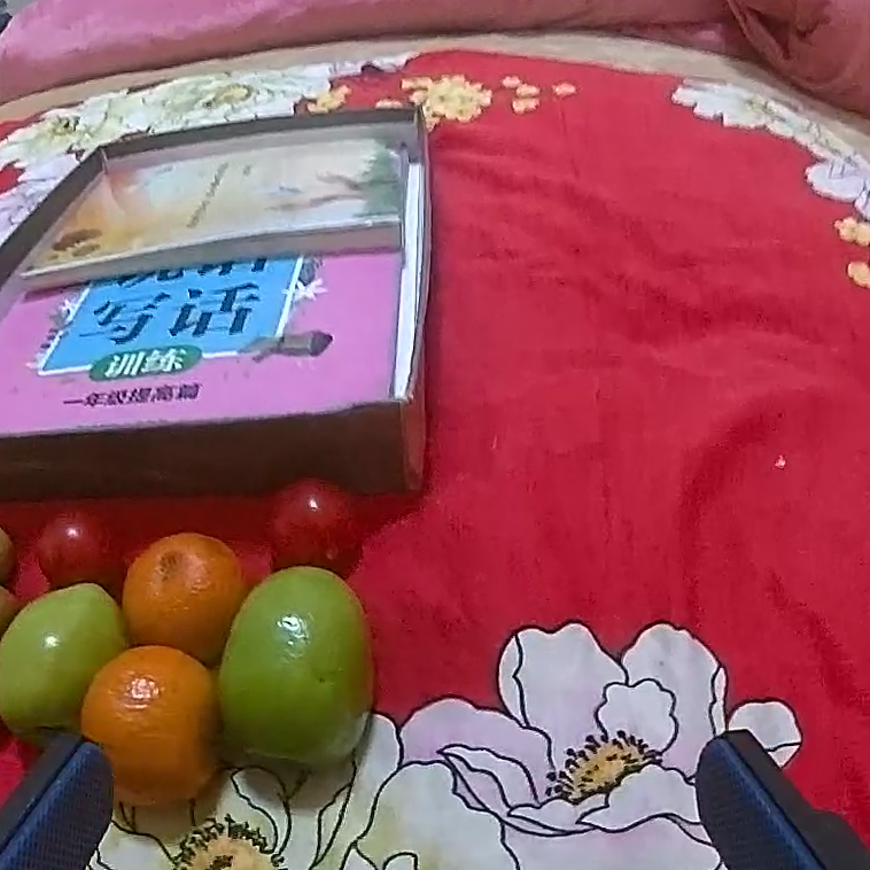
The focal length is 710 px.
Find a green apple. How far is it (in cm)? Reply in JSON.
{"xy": [298, 651], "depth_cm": 16.9}
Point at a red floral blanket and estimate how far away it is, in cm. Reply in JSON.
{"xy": [758, 459], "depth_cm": 21.1}
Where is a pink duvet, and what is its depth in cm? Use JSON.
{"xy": [828, 35], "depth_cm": 42.8}
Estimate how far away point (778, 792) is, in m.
0.09
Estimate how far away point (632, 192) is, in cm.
33.3
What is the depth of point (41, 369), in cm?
29.4
